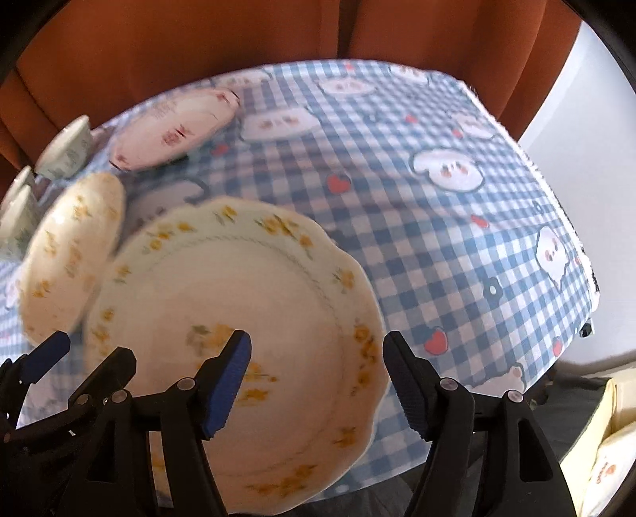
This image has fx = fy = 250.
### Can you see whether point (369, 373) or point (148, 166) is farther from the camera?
Point (148, 166) sits farther back.

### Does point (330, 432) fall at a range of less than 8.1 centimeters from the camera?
No

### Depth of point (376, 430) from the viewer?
Maybe 14.1 centimeters.

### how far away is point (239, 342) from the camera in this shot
It's about 9.6 centimeters away.

